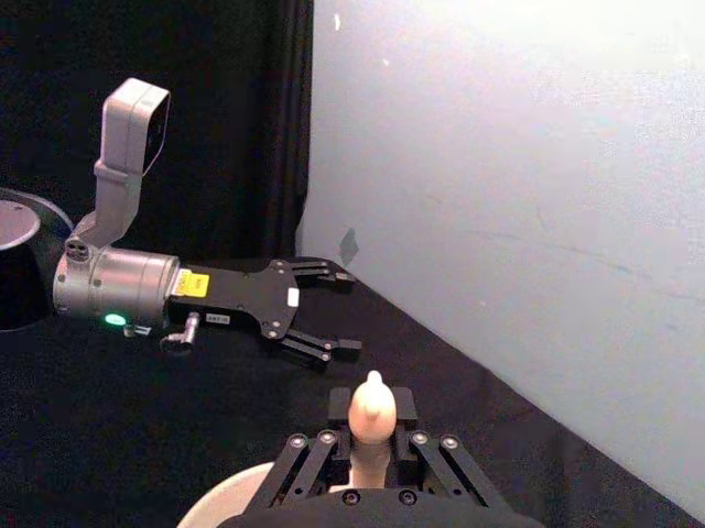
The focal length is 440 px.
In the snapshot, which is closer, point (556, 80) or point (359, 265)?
point (556, 80)

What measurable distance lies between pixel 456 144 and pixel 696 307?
12.82 inches

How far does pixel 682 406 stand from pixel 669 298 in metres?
0.092

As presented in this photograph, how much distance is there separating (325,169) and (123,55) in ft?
1.386

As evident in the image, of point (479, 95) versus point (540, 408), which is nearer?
point (540, 408)

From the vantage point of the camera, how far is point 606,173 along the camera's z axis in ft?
1.328

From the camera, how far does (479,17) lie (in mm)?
521

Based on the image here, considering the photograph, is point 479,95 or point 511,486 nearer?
point 511,486

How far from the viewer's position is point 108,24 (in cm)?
76.0

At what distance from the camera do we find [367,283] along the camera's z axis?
30.93 inches

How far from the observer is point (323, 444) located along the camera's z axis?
0.432 feet

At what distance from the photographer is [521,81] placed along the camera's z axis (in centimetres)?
47.7

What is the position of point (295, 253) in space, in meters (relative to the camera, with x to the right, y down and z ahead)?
(-0.131, -0.026, 1.051)

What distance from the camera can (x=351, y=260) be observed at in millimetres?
828

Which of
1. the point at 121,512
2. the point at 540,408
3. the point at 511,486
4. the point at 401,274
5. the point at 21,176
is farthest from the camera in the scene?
the point at 21,176

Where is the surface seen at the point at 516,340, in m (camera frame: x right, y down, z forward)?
(0.195, 0.090, 0.508)

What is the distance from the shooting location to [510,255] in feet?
1.667

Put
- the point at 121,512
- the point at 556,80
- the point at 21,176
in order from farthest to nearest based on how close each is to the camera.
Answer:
the point at 21,176, the point at 556,80, the point at 121,512

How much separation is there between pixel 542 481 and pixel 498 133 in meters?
0.370

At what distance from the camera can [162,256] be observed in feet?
1.089

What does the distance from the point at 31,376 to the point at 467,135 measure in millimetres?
552

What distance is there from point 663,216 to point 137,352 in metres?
0.539

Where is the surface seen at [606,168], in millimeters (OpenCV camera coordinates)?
(241, -90, 405)
